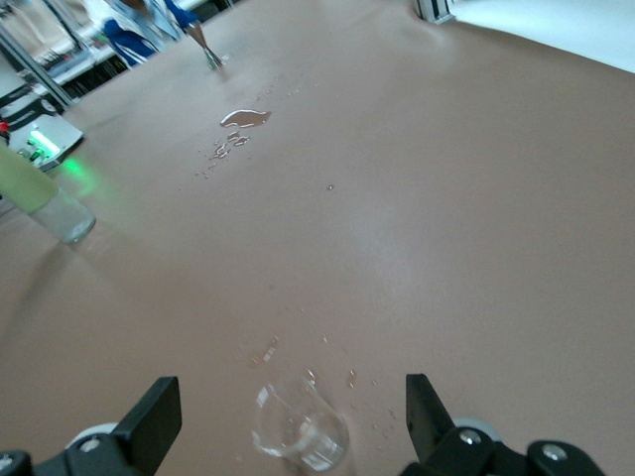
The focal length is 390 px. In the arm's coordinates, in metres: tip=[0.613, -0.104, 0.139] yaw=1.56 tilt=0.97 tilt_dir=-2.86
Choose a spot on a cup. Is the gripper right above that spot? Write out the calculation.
Cup: pixel (299, 428)
Where the gripper would land: (387, 466)
Error right in the image ≈ -0.067 m
Error up in the image ≈ 0.034 m
Image right, in the arm's axes = (cos(yaw), sin(yaw)) = (cos(1.56), sin(1.56)) = (0.011, 1.000)
Image up, in the arm's axes = (-sin(yaw), cos(yaw)) = (-1.000, 0.011)
Move = error right · image right + error up · image up = -0.067 · (0.011, 1.000) + 0.034 · (-1.000, 0.011) = (-0.035, -0.067) m
Goal = tip + move = (0.613, -0.104) + (-0.035, -0.067) = (0.578, -0.171) m
Distance to move = √((-0.035)² + (-0.067)²) = 0.076 m
Lined up (within 0.02 m)? 0.076 ≥ 0.02, so no
